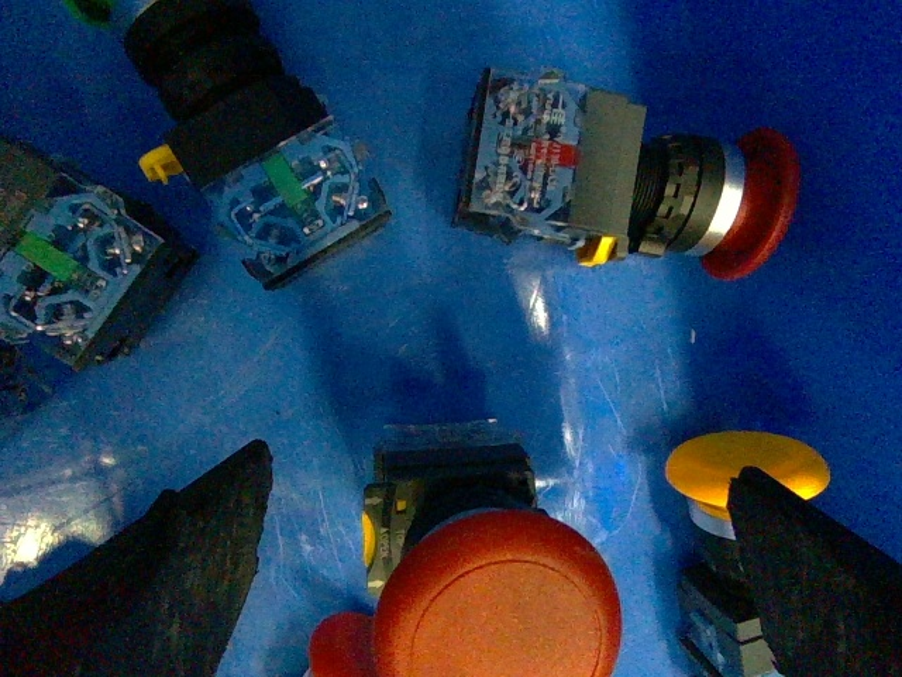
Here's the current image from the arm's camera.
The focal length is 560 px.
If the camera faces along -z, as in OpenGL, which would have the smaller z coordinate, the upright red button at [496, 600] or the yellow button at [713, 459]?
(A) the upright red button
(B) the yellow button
B
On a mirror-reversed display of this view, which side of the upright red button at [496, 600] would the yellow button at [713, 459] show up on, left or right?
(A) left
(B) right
A
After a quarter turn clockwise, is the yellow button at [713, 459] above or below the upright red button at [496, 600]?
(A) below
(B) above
A
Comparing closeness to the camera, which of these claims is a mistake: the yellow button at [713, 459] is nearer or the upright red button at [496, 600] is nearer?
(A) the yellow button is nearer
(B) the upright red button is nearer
A
